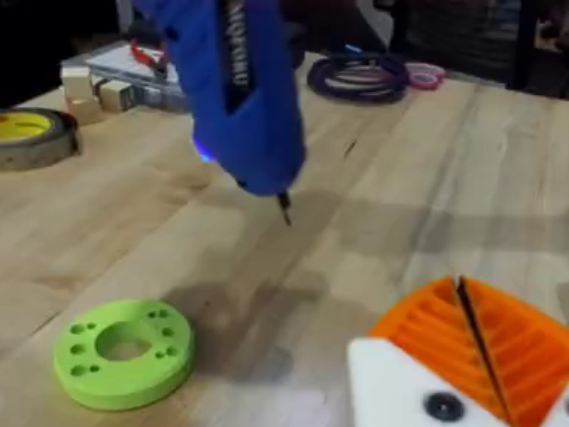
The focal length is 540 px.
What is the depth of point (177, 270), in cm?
45.2
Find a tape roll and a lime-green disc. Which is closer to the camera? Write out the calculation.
Tape roll: at (14, 140), depth ~ 55.2 cm
Lime-green disc: at (113, 386), depth ~ 33.0 cm
Depths: 33.0 < 55.2
Closer to the camera: lime-green disc
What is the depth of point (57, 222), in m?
0.49
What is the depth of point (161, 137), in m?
0.65
